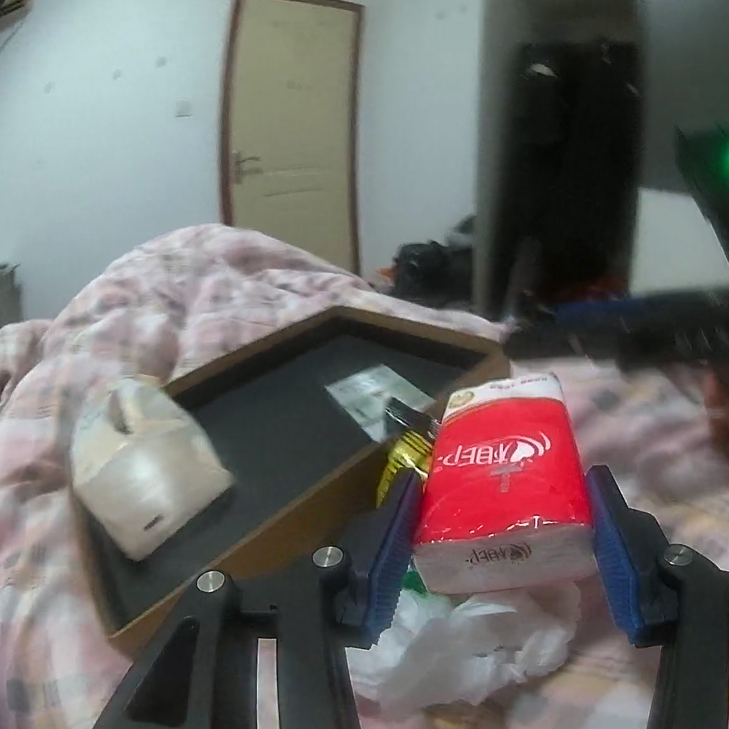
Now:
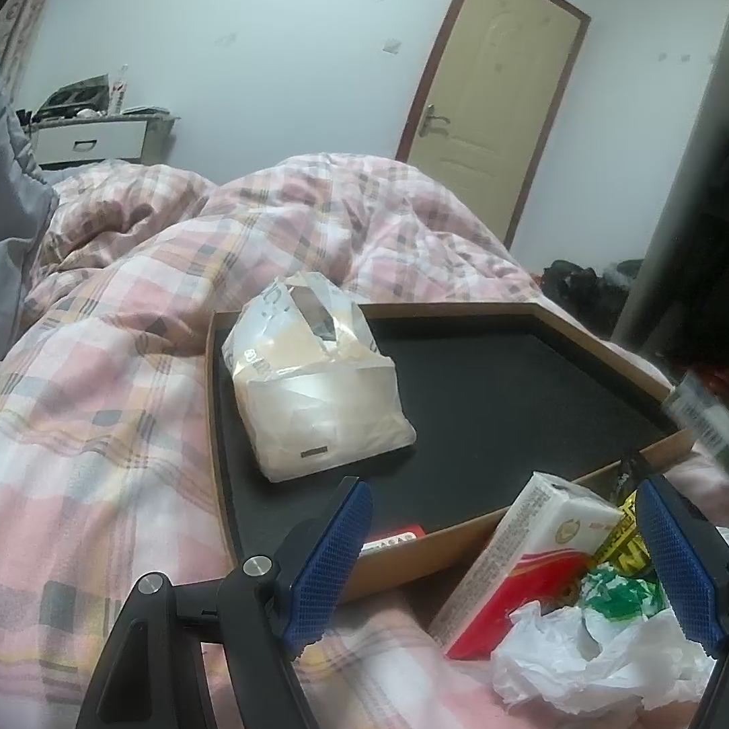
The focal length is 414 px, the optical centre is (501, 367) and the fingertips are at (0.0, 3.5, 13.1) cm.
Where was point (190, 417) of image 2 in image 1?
[70, 534]
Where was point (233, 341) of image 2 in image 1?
[72, 460]
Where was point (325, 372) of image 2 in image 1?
[132, 453]
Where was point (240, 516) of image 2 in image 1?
[125, 596]
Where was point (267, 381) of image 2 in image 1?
[90, 480]
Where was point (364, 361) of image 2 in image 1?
[155, 431]
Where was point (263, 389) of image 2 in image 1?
[90, 487]
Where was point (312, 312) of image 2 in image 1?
[110, 411]
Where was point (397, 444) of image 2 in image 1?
[220, 489]
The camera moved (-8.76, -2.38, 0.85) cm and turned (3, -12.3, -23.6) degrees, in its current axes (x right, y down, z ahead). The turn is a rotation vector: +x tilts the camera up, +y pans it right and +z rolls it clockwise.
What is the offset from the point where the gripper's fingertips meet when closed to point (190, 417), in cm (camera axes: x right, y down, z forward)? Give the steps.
Match in image 1: (70, 534)
Lens distortion: too large to triangulate
Depth ~ 17.3 cm
Right of the camera ~ -16.5 cm
Down from the camera ~ 2.6 cm
Offset = (right, down, depth) - fingertips = (-16.5, 2.6, 17.3) - (0.0, 3.5, 13.1) = (-16.5, -0.9, 4.2) cm
Would closing now pinch that exact spot? no
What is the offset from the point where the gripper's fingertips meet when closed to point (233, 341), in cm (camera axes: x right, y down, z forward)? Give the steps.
Match in image 1: (72, 460)
Lens distortion: too large to triangulate
Depth ~ 18.9 cm
Right of the camera ~ -14.4 cm
Down from the camera ~ -1.4 cm
Offset = (right, down, depth) - fingertips = (-14.4, -1.4, 18.9) - (0.0, 3.5, 13.1) = (-14.4, -4.9, 5.8) cm
Would closing now pinch that exact spot? no
